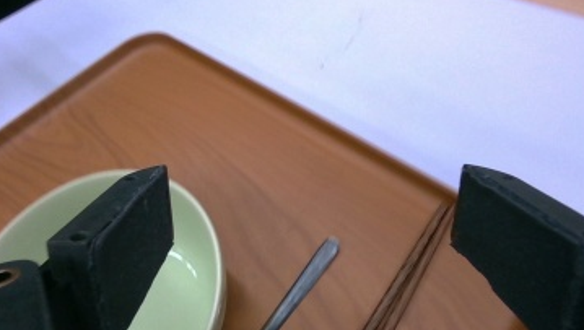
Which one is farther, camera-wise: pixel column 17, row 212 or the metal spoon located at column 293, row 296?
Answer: pixel column 17, row 212
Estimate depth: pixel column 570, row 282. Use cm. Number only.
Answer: 6.5
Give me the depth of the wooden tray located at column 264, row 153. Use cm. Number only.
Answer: 25.8
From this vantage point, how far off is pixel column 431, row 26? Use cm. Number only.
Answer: 31.6
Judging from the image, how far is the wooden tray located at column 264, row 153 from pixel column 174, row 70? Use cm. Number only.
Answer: 13.2
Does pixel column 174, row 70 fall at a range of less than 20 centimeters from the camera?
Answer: no
